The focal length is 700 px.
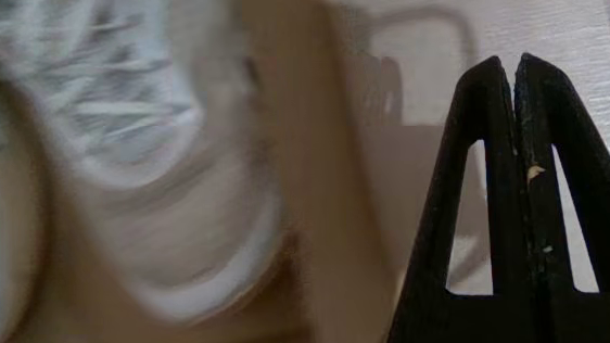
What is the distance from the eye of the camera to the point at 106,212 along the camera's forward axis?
0.326 metres

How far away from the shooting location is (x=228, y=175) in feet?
1.033

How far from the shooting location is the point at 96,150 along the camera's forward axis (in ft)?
1.042

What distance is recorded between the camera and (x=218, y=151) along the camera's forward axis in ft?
1.027

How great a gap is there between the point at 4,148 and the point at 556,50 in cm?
27.9

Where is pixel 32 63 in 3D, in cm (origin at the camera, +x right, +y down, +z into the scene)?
(-10.8, -4.5, 30.7)

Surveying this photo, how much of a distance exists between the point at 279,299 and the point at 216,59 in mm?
125

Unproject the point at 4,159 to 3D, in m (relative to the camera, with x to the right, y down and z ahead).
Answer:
(-0.143, -0.008, 0.379)

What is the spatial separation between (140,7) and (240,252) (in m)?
0.111

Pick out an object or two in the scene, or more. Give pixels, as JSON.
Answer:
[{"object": "box wall", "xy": [299, 122]}]

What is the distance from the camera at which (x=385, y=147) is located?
369mm

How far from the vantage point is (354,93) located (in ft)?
1.213

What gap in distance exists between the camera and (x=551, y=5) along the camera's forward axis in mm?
337

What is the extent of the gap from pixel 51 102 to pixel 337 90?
0.413 ft

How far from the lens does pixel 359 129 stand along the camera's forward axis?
0.368 meters
